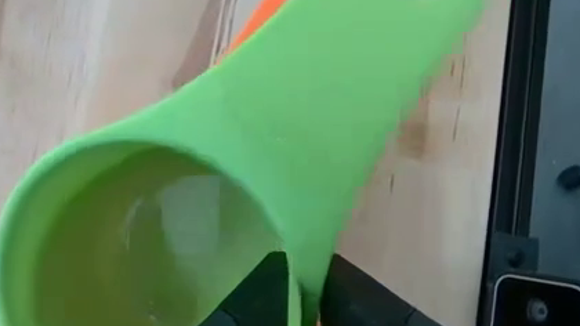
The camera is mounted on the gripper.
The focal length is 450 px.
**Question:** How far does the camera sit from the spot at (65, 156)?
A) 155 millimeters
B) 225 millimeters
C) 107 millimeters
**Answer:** C) 107 millimeters

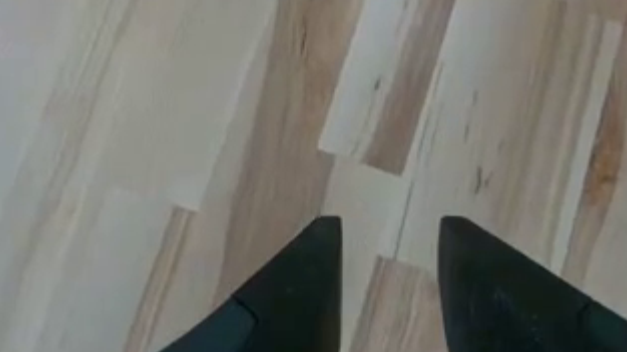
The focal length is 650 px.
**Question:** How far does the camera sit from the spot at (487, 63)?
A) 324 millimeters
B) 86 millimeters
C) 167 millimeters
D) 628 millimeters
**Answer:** A) 324 millimeters

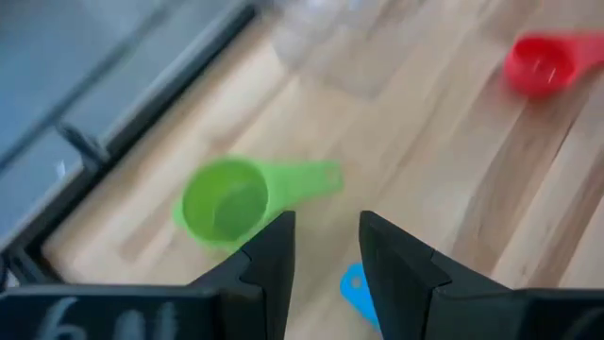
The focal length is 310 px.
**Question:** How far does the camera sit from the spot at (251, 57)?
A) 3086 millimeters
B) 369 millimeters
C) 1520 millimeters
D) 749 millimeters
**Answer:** B) 369 millimeters

